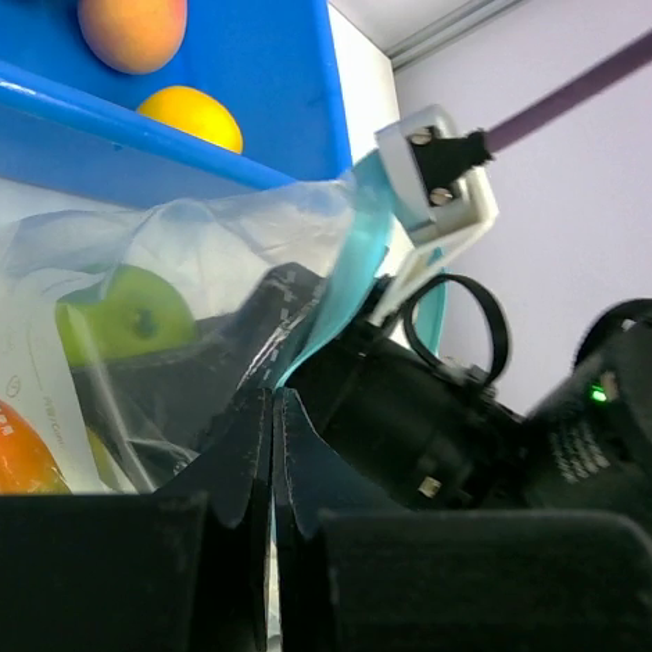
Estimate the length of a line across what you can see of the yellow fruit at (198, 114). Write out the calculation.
Physical size ≈ 6.3 cm
Opposite edges: (152, 95), (240, 131)
Apparent size = √((240 − 152)² + (131 − 95)²) = 95 px
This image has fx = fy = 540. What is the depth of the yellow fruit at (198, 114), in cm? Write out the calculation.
Distance from the camera = focal length × physical size ÷ apparent size = 540 × 6.3 ÷ 95 = 35.8 cm
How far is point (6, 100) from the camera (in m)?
0.21
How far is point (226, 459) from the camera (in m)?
0.10
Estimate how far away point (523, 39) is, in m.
0.75
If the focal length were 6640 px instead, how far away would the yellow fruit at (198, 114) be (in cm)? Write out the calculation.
Distance from the camera = focal length × physical size ÷ apparent size = 6640 × 6.3 ÷ 95 = 440.3 cm
